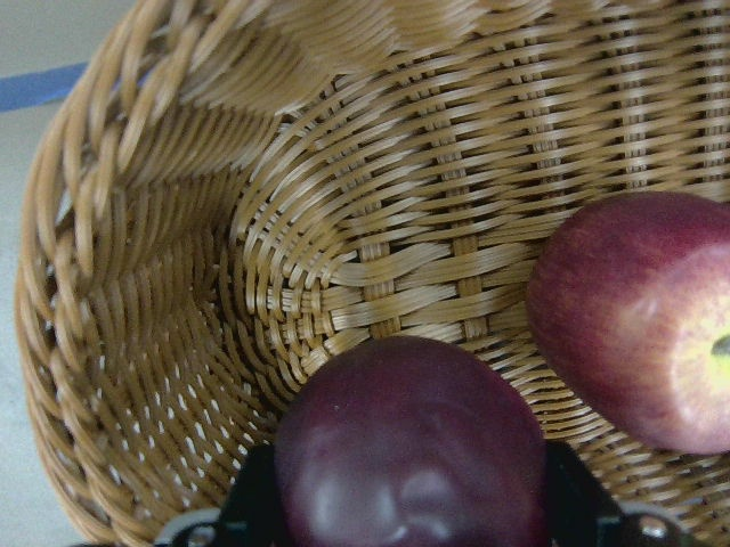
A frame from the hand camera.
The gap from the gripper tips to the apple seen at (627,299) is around 3.1 inches.
